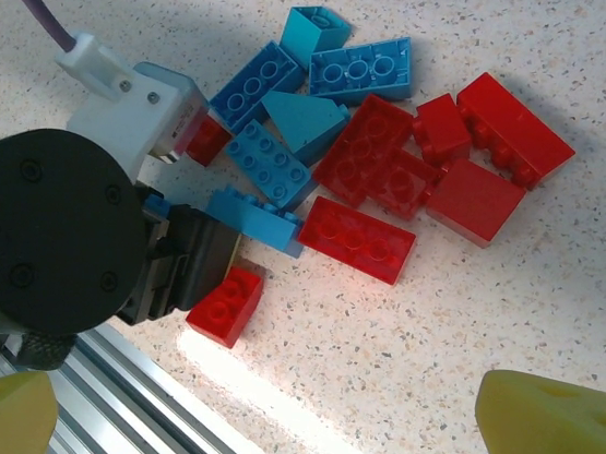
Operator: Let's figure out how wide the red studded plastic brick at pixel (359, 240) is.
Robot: 1.2 inches
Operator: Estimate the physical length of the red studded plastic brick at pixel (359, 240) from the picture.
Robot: 2.5 inches
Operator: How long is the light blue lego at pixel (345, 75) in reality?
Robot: 2.5 inches
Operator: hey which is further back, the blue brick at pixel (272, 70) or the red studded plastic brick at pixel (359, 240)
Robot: the blue brick
